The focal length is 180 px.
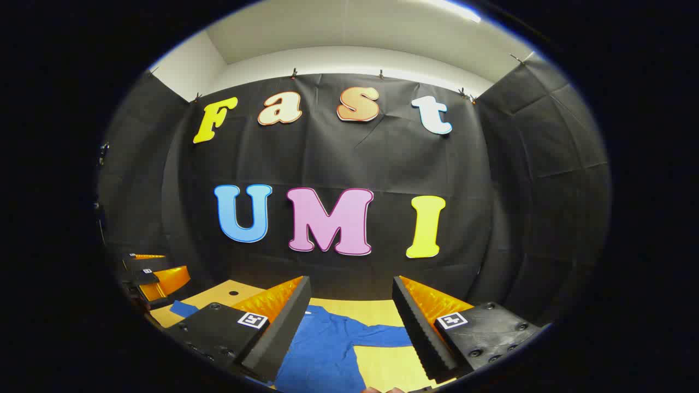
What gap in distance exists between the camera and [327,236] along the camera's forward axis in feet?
2.352

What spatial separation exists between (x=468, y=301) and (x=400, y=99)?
4.360 feet

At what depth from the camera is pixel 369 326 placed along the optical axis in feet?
1.718

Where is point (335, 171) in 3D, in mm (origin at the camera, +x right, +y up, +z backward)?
(-65, 141, -719)

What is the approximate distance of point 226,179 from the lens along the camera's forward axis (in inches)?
28.00

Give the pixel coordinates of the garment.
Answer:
(322, 344)

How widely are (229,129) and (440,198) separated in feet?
3.809

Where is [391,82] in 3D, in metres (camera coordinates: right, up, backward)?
(0.230, 0.766, -0.765)

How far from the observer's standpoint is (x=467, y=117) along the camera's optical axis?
758 mm

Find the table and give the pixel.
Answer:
(382, 365)

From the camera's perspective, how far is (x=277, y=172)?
731 mm

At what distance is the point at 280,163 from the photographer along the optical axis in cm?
73.1

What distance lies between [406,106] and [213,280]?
1.609 meters

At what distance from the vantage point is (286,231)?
0.732 metres

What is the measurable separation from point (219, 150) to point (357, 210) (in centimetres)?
81.7

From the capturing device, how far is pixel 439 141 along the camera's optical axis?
0.732 metres
